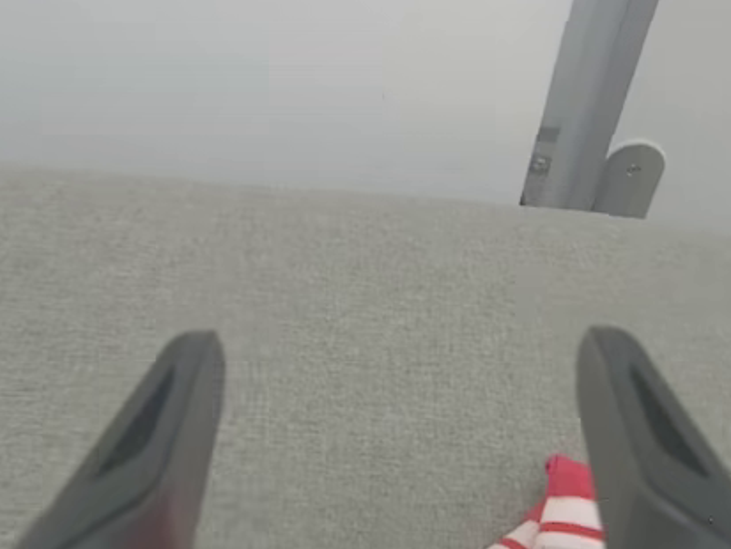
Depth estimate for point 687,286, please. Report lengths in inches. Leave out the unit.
14.5
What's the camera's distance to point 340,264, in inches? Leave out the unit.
14.0
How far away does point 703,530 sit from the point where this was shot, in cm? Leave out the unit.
8.2
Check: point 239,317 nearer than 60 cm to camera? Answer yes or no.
Yes
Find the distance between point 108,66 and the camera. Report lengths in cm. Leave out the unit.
51.9
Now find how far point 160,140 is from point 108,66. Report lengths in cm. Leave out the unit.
6.1
